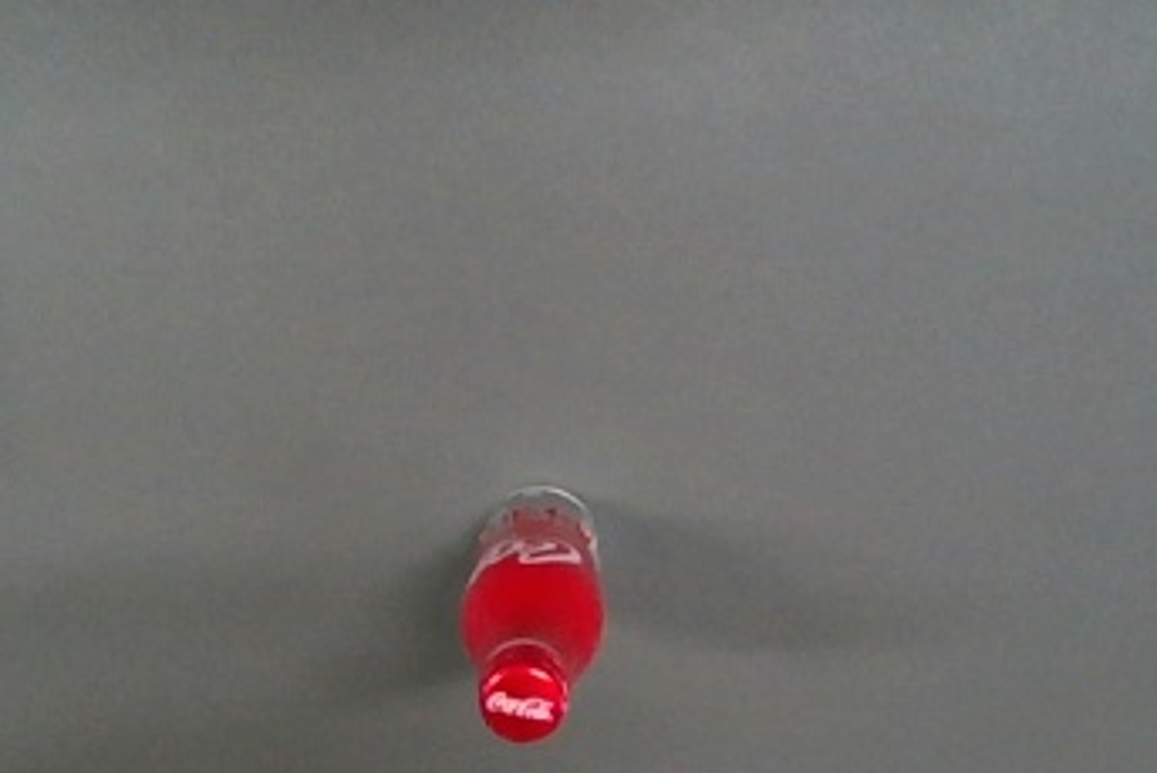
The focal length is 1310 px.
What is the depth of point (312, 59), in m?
0.53
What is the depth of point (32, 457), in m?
0.56
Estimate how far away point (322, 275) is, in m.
0.55
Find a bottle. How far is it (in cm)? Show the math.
Location: (534, 616)
Edges: (463, 614), (602, 614)
Size in pixels = 602 - 463 = 139 px
Real size ≈ 5.0 cm
Distance = focal length * real size / size in pixels = 1310 * 5.0 / 139 = 47.1 cm
